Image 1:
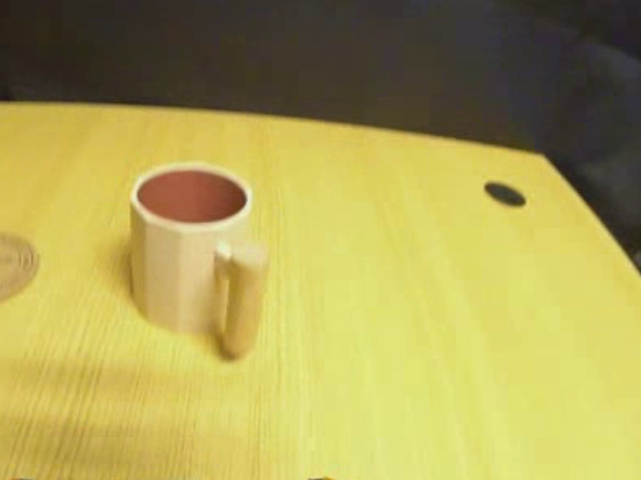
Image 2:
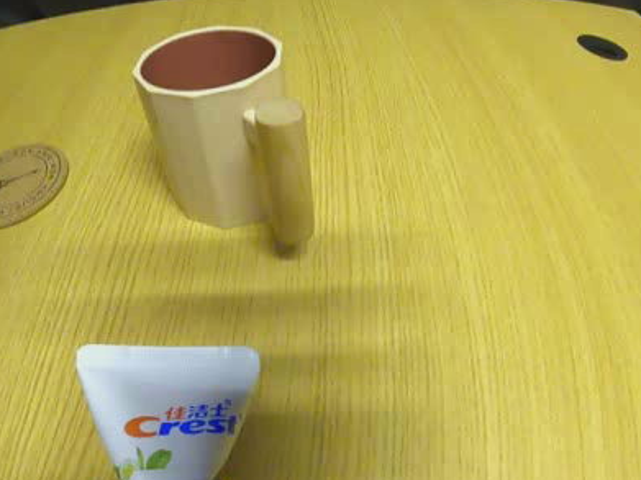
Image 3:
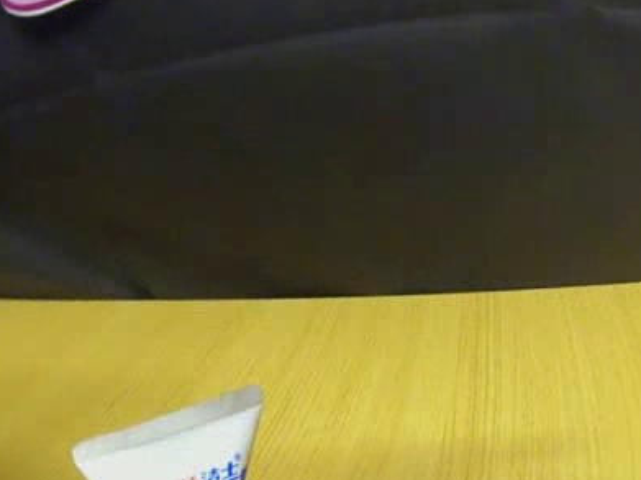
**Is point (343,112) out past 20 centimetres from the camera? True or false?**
True

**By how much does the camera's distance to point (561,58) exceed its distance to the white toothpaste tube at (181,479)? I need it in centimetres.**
17.8

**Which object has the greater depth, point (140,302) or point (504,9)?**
point (140,302)

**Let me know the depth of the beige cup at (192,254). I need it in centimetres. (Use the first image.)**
30.3

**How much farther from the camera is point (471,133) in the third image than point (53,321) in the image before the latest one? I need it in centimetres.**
7.9

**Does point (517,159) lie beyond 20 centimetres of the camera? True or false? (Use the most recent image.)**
True

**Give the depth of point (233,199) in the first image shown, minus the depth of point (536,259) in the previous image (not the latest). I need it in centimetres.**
6.9

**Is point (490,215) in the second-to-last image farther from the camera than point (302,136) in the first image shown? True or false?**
False

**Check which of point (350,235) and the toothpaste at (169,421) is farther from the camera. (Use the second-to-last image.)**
point (350,235)

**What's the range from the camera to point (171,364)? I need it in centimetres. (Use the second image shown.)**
13.1

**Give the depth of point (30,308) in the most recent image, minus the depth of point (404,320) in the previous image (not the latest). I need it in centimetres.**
34.1

